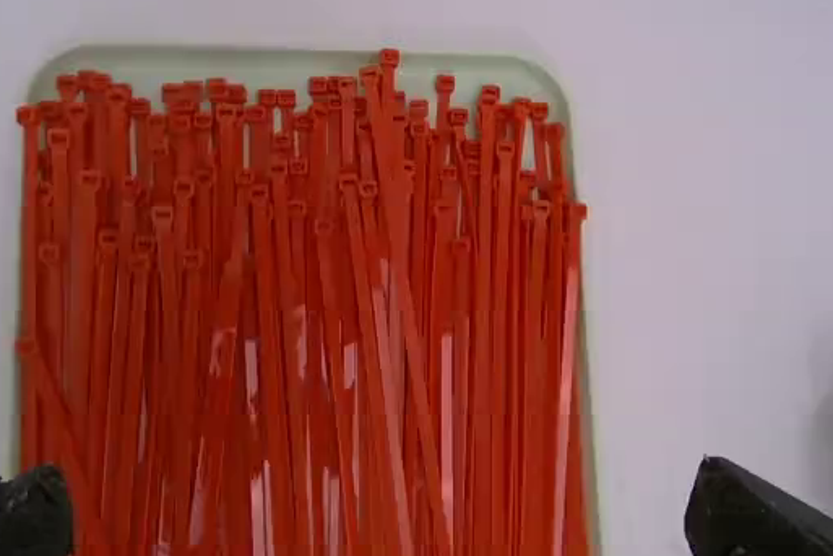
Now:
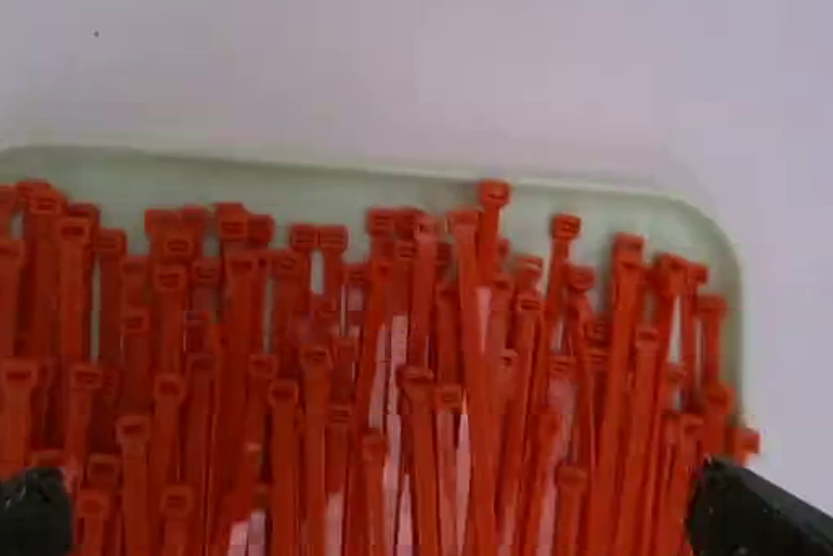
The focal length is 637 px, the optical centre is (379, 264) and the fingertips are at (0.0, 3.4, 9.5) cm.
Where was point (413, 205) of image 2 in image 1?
[339, 74]
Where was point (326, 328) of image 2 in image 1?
[285, 152]
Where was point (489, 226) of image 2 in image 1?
[388, 79]
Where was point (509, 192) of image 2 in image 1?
[400, 56]
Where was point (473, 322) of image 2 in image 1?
[381, 142]
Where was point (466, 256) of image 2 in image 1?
[373, 98]
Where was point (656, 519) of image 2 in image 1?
[523, 274]
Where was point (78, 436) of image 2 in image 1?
[128, 220]
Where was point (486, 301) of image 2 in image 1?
[389, 128]
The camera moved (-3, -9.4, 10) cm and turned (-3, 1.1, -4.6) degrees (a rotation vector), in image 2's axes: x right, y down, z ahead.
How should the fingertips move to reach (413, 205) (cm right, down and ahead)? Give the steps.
Same point in image 1: (339, 74)
Lens distortion: small
Without the rotation = (339, 74) rotated by (3, -1.1, 4.6) degrees = (343, 34)
Disparity in y = 34 − 205 = -171 px
Pixels from centre = 34 − 264 = -230 px
Depth = (focal length × move down − pixels from centre × move ahead) / disparity = (637 × (-9.4) − (-230) × 10) / (-171) = (-5987.8 − (-2300)) / (-171) = -3687.8 / (-171) = 21.6 cm
Right of the camera = (x − centre x) × depth / focal length = (413 − 379) × 21.6 / 637 = 1.2 cm
Down from the camera = (y − centre y) × depth / focal length = (205 − 264) × 21.6 / 637 = -2.0 cm
From the fingertips = (right, down, depth) − fingertips = (1.2, -2.0, 21.6) − (0.0, 3.4, 9.5) = (1.2, -5.4, 12.1) cm
If I closed now, would that point be between the fingertips? no
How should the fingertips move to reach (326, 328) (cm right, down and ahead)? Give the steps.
Same point in image 1: (285, 152)
Lens distortion: small
Without the rotation = (285, 152) rotated by (3, -1.1, 4.6) degrees = (282, 109)
Disparity in y = 109 − 328 = -219 px
Pixels from centre = 109 − 264 = -155 px
Depth = (focal length × move down − pixels from centre × move ahead) / disparity = (637 × (-9.4) − (-155) × 10) / (-219) = (-5987.8 − (-1550)) / (-219) = -4437.8 / (-219) = 20.3 cm
Right of the camera = (x − centre x) × depth / focal length = (326 − 379) × 20.3 / 637 = -1.7 cm
Down from the camera = (y − centre y) × depth / focal length = (328 − 264) × 20.3 / 637 = 2.0 cm
From the fingertips = (right, down, depth) − fingertips = (-1.7, 2.0, 20.3) − (0.0, 3.4, 9.5) = (-1.7, -1.4, 10.8) cm
If I closed now, would that point be between the fingertips? no
